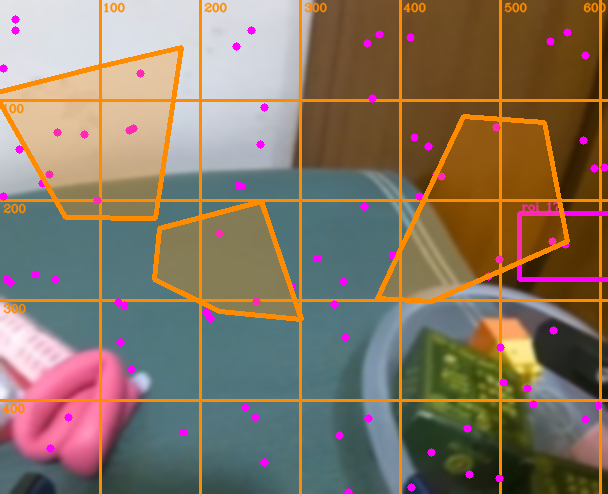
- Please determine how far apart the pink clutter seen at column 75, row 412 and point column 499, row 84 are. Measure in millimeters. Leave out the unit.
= 379
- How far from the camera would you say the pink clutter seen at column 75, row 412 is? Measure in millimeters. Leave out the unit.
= 154
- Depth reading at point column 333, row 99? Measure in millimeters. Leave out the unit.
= 522
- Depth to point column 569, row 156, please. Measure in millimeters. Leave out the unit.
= 274
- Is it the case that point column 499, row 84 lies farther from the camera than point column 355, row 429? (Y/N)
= Y.
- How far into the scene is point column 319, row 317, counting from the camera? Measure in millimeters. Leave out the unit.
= 256
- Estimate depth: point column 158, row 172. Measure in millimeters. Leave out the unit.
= 561
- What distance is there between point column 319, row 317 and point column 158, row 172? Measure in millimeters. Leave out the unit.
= 398
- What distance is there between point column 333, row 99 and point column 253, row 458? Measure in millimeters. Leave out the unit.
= 453
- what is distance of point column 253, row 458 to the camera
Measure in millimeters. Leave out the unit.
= 177
